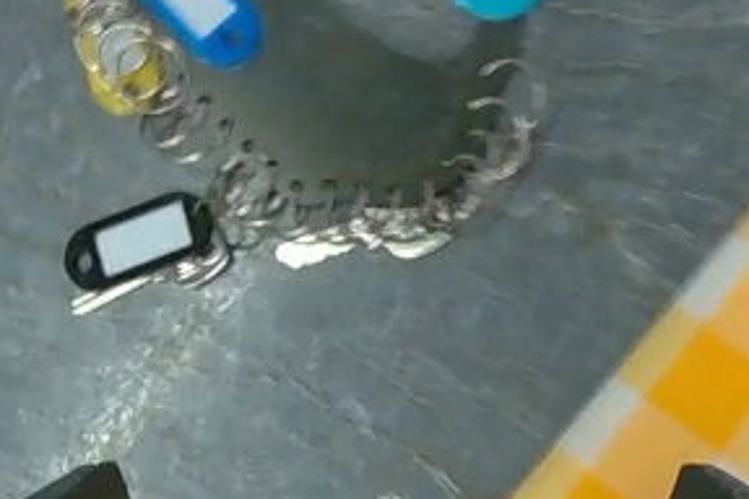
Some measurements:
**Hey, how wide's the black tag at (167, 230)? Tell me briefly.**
The black tag at (167, 230) is approximately 21mm in width.

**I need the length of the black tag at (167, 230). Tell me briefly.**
The length of the black tag at (167, 230) is about 50mm.

